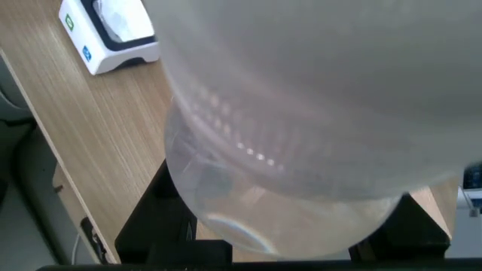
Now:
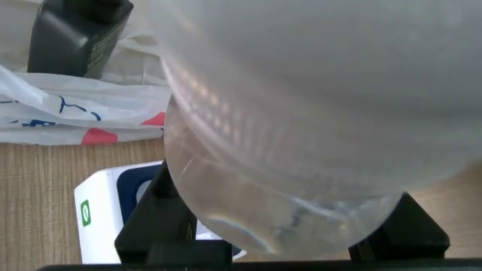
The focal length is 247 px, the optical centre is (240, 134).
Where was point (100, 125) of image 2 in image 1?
out of view
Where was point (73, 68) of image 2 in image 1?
out of view
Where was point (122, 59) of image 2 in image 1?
out of view
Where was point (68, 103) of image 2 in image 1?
out of view
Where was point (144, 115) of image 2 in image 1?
out of view
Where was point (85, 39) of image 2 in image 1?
out of view
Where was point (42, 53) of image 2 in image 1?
out of view
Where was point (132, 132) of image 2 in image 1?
out of view
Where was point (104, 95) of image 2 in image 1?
out of view
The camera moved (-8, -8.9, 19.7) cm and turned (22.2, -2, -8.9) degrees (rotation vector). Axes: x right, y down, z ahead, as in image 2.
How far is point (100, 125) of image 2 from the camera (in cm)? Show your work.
Match in image 1: out of view, so can't triangulate
Depth by eye ≈ 19.3 cm
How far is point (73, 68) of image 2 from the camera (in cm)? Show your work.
Match in image 1: out of view, so can't triangulate
Depth by eye ≈ 17.6 cm
